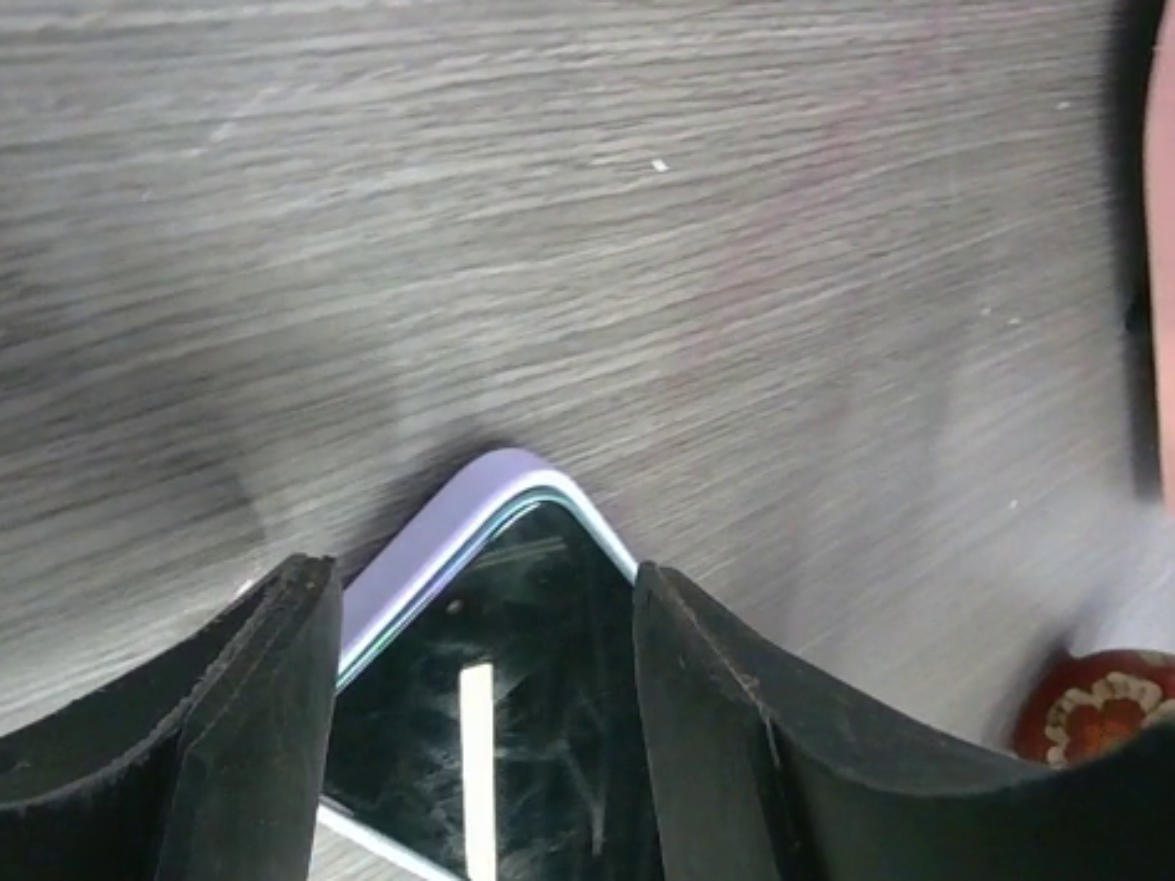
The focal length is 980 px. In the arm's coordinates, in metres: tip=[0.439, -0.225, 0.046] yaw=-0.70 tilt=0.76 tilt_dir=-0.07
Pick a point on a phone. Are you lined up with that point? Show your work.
Phone: pixel (491, 725)
Where the gripper would land if lowered vertically: (385, 504)
Gap right in the picture: about 0.016 m
Gap up in the picture: about -0.051 m
Picture right, in the arm's axes = (cos(yaw), sin(yaw)) = (cos(-0.70), sin(-0.70)) = (0.765, -0.644)
Picture up, in the arm's axes = (-sin(yaw), cos(yaw)) = (0.644, 0.765)
Move = gap right * picture right + gap up * picture up = 0.016 * (0.765, -0.644) + (-0.051) * (0.644, 0.765) = (-0.021, -0.049) m
Goal = tip + move = (0.439, -0.225) + (-0.021, -0.049) = (0.418, -0.274) m
Distance to move = sqrt((-0.021)^2 + (-0.049)^2) = 0.053 m
Lined up (within 0.02 m)? 0.053 >= 0.02, so no
